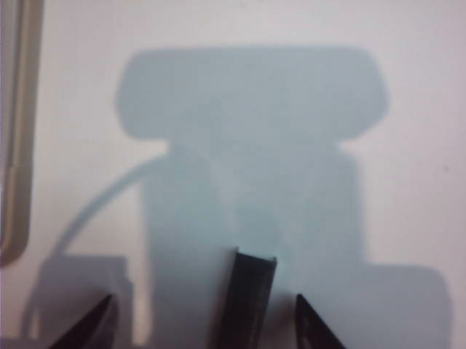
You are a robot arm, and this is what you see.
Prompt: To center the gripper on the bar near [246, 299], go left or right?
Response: Right.

